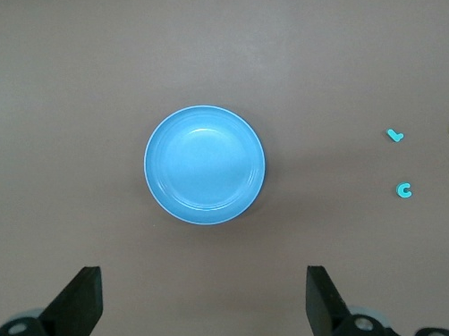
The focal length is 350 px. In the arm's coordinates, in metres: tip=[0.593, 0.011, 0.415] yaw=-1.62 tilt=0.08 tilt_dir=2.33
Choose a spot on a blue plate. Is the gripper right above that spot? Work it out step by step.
Blue plate: pixel (206, 164)
Where the gripper would land: (235, 143)
Offset right in the picture ~ -0.048 m
Offset up in the picture ~ -0.036 m
Picture right, in the arm's axes = (cos(yaw), sin(yaw)) = (cos(-1.62), sin(-1.62)) = (-0.049, -0.999)
Picture up, in the arm's axes = (-sin(yaw), cos(yaw)) = (0.999, -0.049)
Move = offset right * picture right + offset up * picture up = -0.048 * (-0.049, -0.999) + (-0.036) * (0.999, -0.049) = (-0.034, 0.050) m
Goal = tip + move = (0.593, 0.011) + (-0.034, 0.050) = (0.559, 0.061) m
Distance to move = sqrt((-0.034)**2 + 0.050**2) = 0.060 m
Lined up (within 0.02 m)? 0.060 >= 0.02, so no
